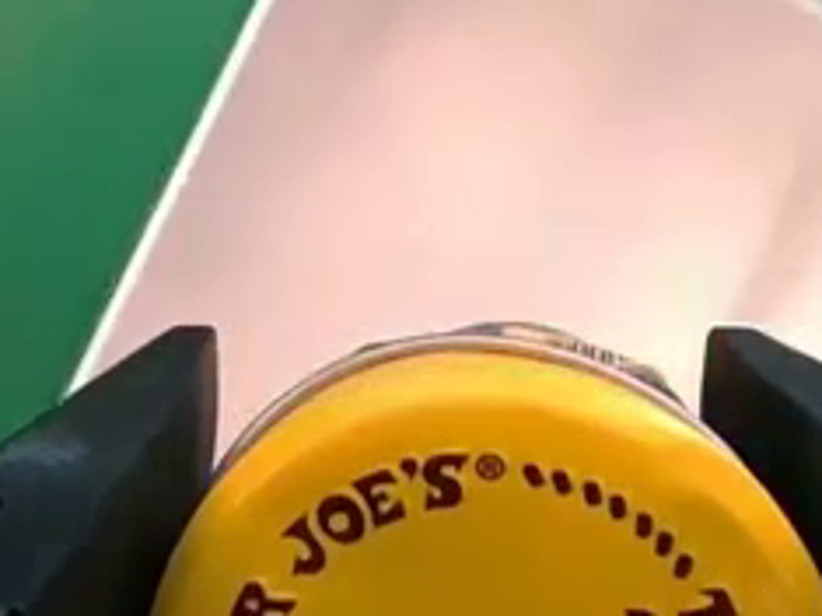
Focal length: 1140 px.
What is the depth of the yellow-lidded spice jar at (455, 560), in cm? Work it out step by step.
Real size ~ 4.1 cm
Edges: (173, 560), (809, 560)
Size in pixels = 809 - 173 = 636 px
Depth = focal length * real size / size in pixels = 1140 * 4.1 / 636 = 7.3 cm
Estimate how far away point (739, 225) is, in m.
0.249
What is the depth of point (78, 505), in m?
0.069
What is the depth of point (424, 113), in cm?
23.4
